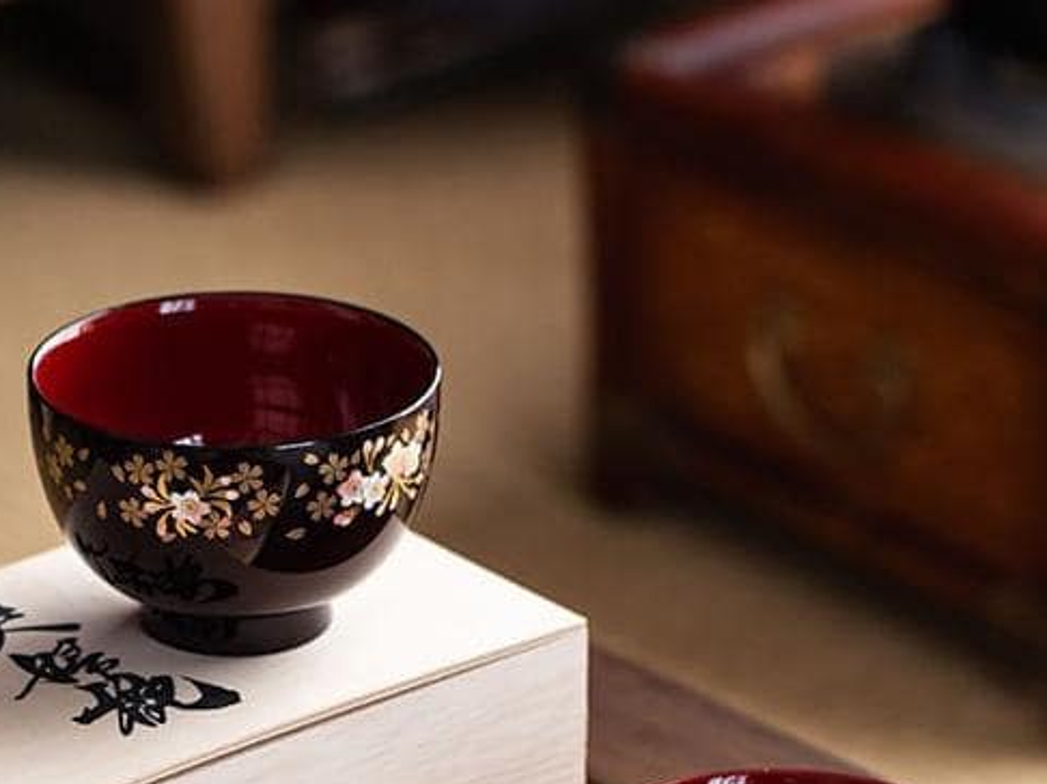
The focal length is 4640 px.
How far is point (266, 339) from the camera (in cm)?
136.2
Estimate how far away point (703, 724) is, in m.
1.444
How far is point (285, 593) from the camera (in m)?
1.266
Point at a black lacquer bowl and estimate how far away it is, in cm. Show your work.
Pixel: (233, 457)
Edges: (39, 457), (431, 453)
Size in the image = √((431 − 39)² + (457 − 453)²) = 392 px
True size ≈ 10.7 cm
Distance = focal length × true size / size in the image = 4640 × 10.7 / 392 = 126.7 cm
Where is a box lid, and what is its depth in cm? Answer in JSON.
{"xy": [29, 709], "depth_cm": 125.0}
